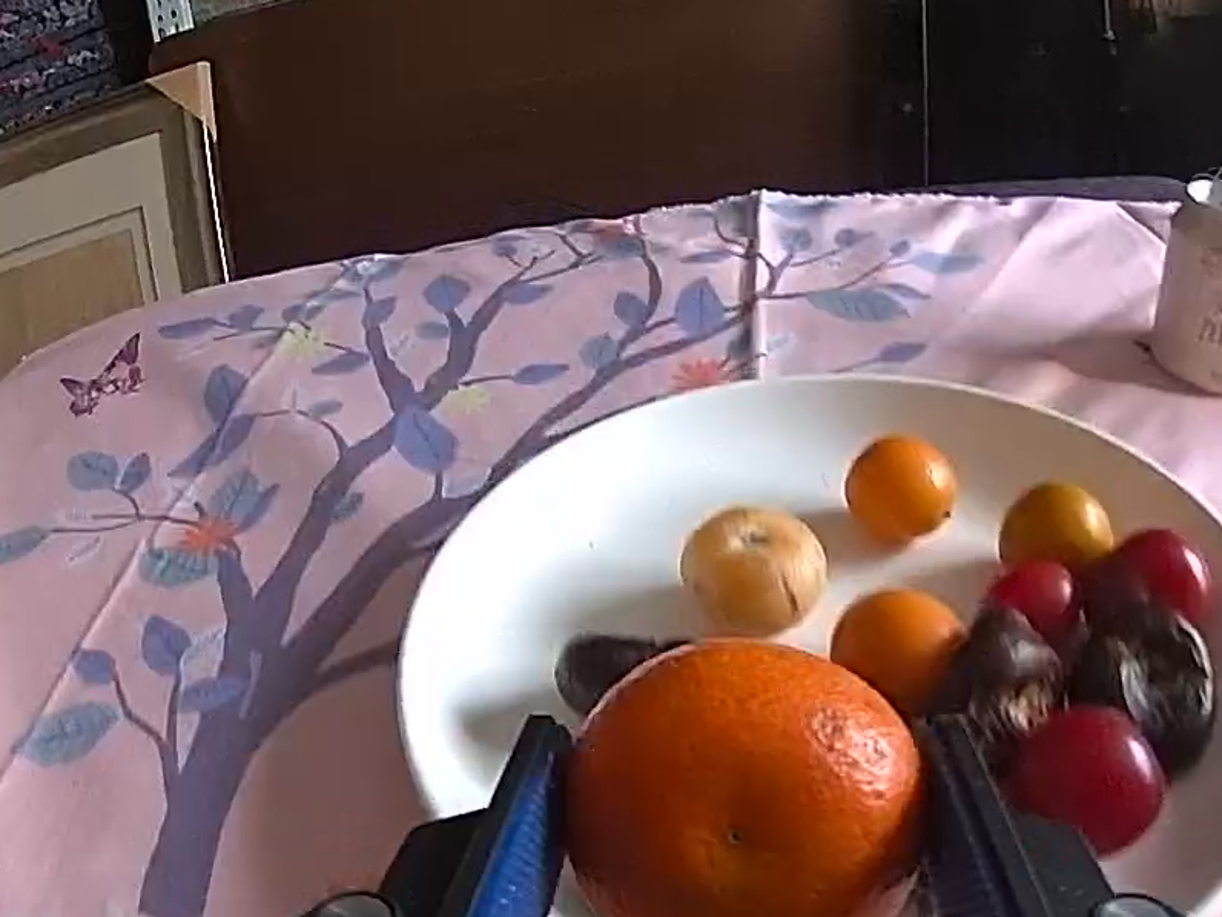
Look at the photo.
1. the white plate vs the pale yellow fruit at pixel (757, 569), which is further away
the white plate
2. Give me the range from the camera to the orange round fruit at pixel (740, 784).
101 mm
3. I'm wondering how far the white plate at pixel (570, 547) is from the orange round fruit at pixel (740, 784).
220 mm
